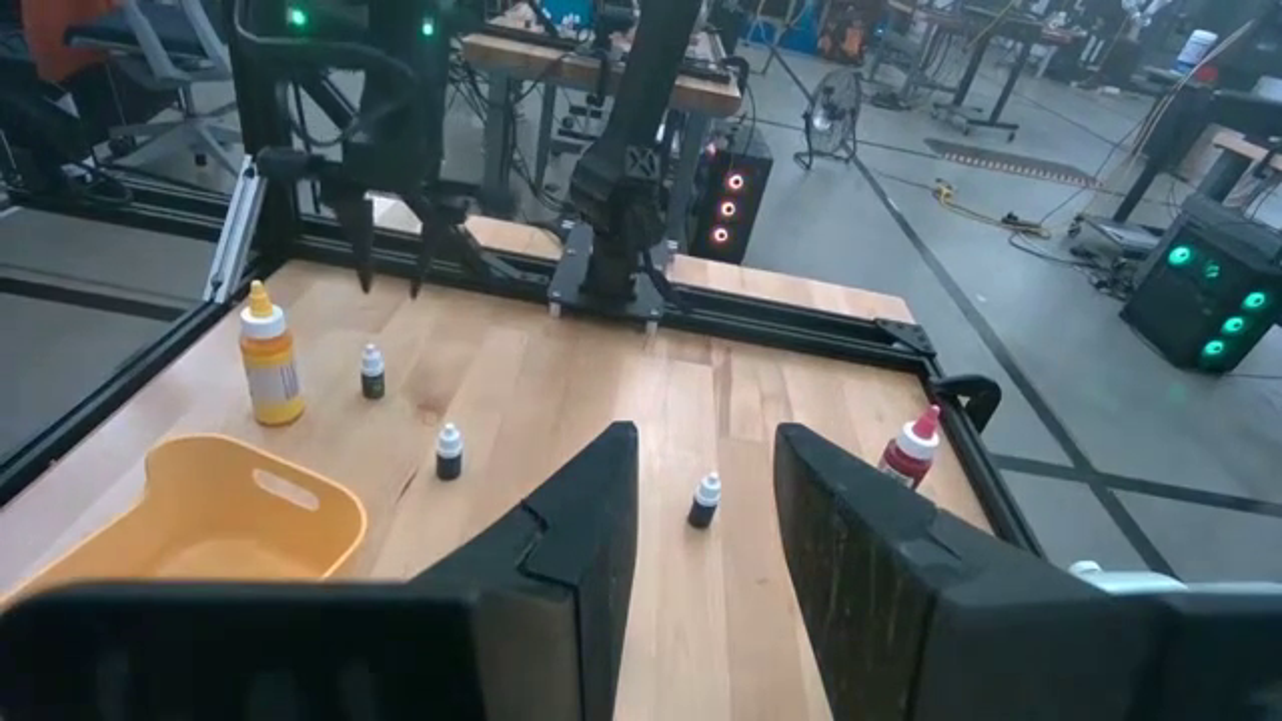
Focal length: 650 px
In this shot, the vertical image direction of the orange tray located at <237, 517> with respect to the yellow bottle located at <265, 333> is down.
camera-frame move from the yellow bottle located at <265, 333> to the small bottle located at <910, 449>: 18 inches to the right, 3 inches down and 1 inch forward
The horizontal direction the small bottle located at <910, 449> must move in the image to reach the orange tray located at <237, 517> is left.
